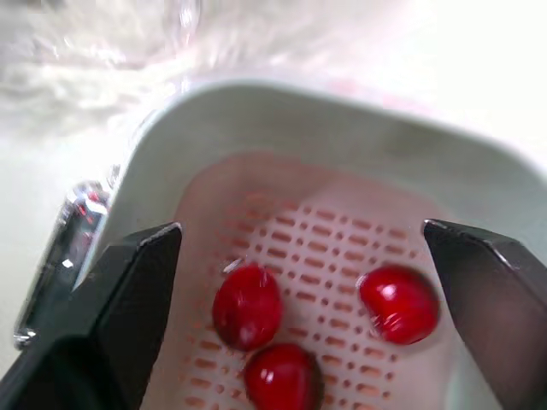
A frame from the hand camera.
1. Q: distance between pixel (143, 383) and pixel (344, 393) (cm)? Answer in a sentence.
It's about 10.2cm.
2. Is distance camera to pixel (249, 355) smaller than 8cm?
No
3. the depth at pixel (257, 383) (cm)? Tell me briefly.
Looks like 13.2cm.
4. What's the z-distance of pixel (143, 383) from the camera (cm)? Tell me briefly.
Looks like 6.8cm.
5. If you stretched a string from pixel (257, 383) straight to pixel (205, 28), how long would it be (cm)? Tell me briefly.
Around 17.7cm, point to point.
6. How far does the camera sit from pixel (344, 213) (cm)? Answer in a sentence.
The camera is 15.4cm from pixel (344, 213).
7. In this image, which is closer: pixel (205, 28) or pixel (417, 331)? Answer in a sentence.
Pixel (417, 331) is nearer the lens.
